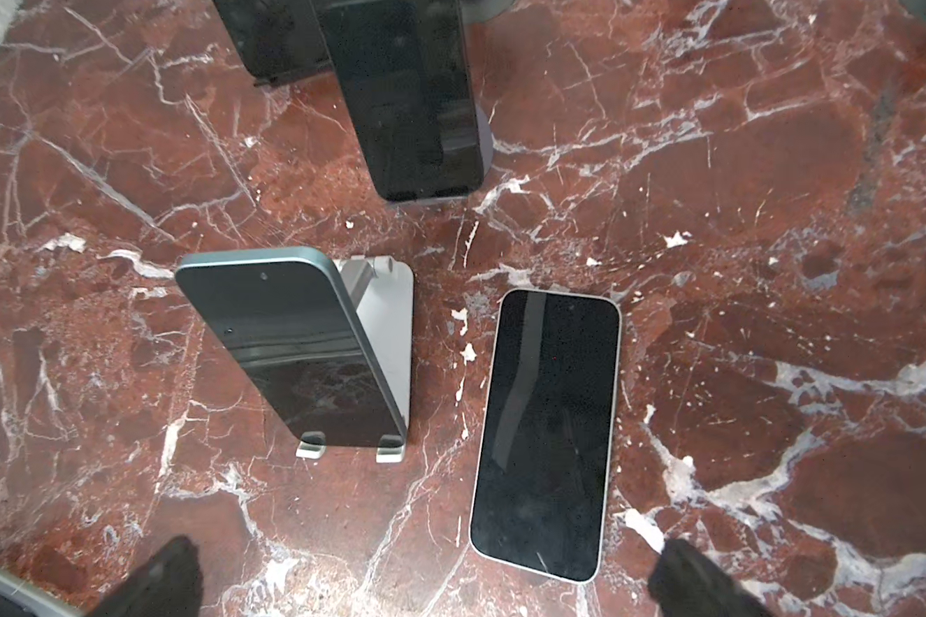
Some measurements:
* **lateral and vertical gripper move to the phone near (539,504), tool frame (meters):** right by 0.07 and down by 0.13
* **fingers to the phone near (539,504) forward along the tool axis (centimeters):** 12
